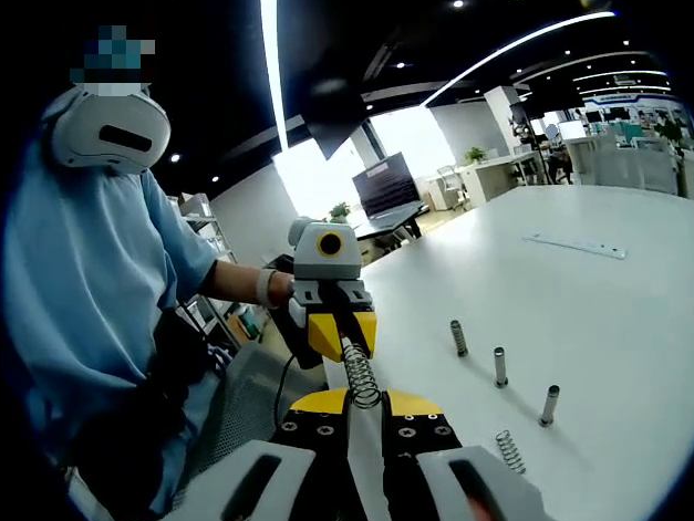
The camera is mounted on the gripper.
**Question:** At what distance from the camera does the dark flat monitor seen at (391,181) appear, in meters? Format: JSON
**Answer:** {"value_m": 0.994}

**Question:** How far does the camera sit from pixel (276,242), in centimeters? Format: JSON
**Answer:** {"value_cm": 430.8}

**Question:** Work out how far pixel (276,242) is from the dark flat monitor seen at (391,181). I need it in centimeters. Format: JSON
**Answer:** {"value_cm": 365.2}

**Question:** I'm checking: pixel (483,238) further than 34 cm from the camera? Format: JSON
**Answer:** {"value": true}

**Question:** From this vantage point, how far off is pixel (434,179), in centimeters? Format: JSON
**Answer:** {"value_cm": 406.7}

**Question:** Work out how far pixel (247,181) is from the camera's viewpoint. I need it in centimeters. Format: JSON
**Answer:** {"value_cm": 413.6}

